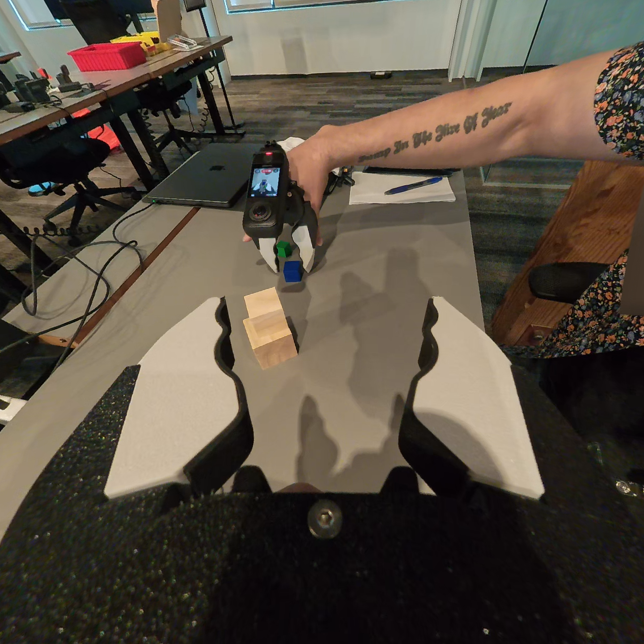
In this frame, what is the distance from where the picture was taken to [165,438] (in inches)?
2.64

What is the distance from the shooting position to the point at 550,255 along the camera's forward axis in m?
0.890

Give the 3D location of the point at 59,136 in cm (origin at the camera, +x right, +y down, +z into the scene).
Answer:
(-130.9, -93.4, 148.3)

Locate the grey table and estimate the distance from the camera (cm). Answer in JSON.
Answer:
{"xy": [377, 346], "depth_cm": 39.6}

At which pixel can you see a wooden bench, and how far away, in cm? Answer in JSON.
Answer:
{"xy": [576, 240], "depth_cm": 79.5}

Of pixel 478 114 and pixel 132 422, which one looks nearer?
pixel 132 422

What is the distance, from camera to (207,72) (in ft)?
14.034

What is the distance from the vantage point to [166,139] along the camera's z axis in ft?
9.023

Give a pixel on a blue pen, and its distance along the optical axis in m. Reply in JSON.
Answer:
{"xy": [412, 185], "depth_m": 0.636}

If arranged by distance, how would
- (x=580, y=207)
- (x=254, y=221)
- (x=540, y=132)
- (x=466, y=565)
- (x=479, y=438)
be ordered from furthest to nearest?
(x=580, y=207)
(x=540, y=132)
(x=254, y=221)
(x=479, y=438)
(x=466, y=565)

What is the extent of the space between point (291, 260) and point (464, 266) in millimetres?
295

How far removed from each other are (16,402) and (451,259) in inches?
26.42

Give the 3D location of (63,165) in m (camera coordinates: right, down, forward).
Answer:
(-1.618, -0.988, 1.863)

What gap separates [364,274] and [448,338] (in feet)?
1.315

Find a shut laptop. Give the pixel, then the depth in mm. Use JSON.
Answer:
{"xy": [207, 176], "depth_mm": 732}

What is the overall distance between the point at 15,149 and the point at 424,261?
1883 mm

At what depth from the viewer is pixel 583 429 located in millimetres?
327

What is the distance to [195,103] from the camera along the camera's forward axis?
3.013m

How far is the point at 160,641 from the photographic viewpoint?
39 mm

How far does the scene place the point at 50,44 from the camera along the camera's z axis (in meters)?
4.892

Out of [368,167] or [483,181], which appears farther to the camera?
[483,181]
